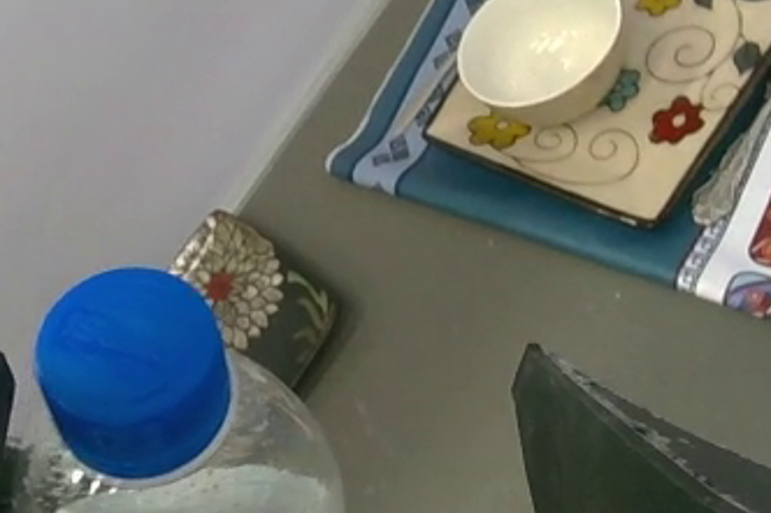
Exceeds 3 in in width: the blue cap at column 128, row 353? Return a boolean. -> false
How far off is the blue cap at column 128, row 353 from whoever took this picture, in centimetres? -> 13.9 cm
